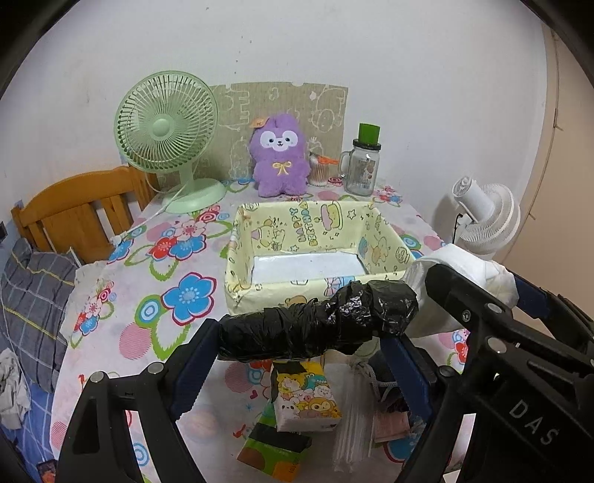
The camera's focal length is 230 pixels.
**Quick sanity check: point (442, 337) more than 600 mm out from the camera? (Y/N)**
N

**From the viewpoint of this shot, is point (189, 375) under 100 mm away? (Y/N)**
Y

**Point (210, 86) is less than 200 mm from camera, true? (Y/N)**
N

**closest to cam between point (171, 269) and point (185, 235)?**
point (171, 269)

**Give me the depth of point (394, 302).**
93 mm

